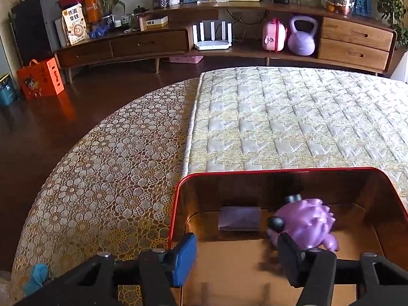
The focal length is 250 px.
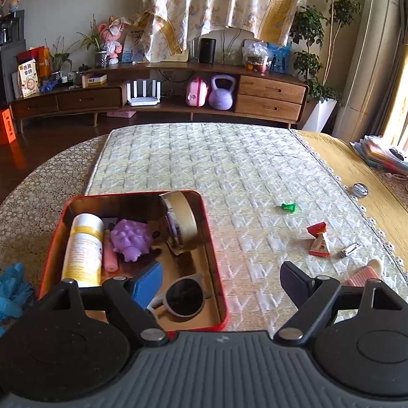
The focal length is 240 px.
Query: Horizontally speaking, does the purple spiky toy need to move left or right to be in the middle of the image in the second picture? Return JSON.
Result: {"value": "right"}
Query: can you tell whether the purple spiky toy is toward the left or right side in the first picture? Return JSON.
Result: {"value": "right"}
